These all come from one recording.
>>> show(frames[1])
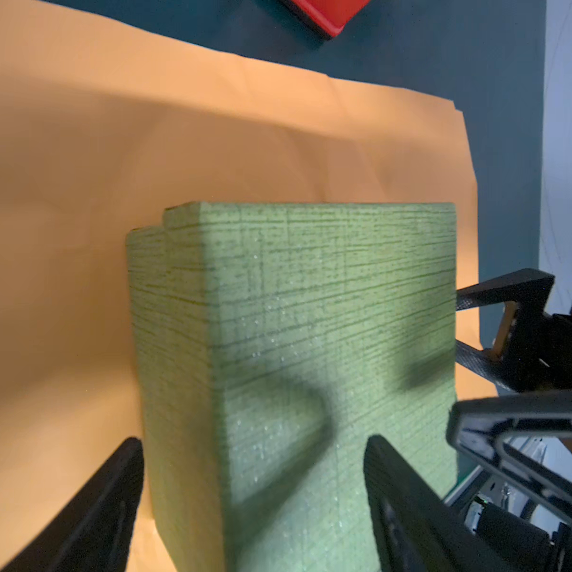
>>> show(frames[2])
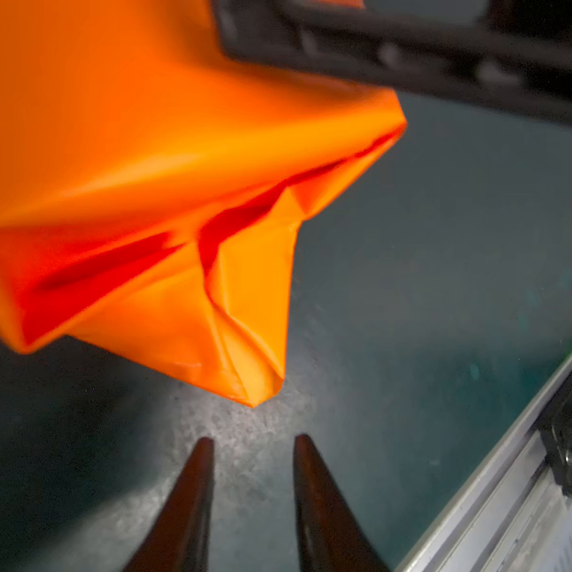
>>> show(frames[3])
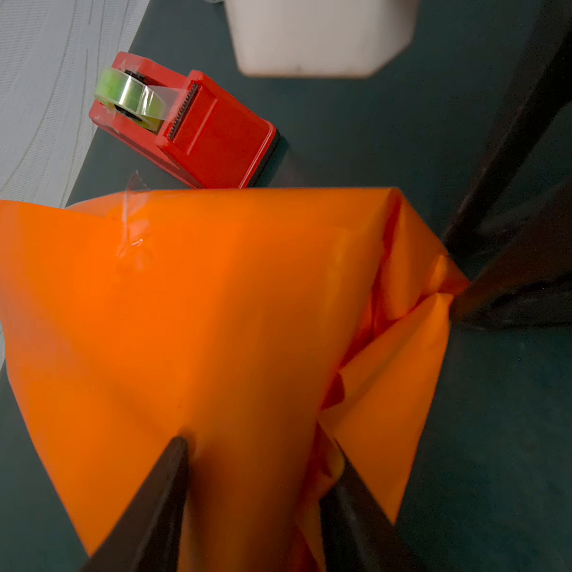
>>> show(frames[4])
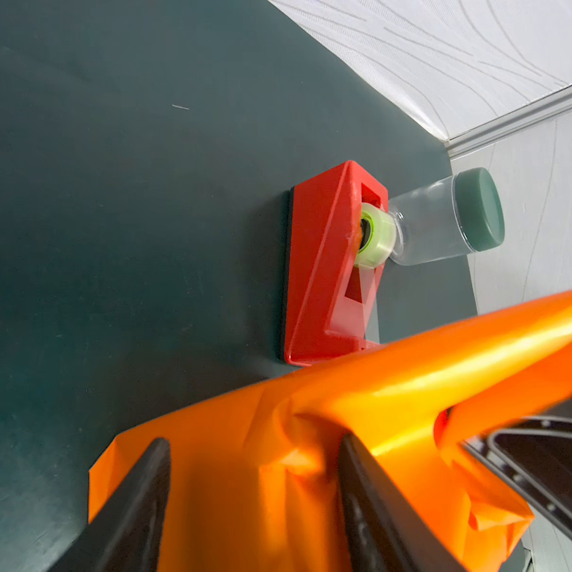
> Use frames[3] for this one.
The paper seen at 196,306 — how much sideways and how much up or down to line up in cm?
left 1.8 cm, up 3.4 cm
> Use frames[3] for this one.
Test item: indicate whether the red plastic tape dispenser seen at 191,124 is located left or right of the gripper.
left
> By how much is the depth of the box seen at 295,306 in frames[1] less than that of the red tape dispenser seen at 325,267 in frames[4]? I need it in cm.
15.3 cm
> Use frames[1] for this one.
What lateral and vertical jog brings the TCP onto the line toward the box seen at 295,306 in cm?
right 1.3 cm, up 3.9 cm
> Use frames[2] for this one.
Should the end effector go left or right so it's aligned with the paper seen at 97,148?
left
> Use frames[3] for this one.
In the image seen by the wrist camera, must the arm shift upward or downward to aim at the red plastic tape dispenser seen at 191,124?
up
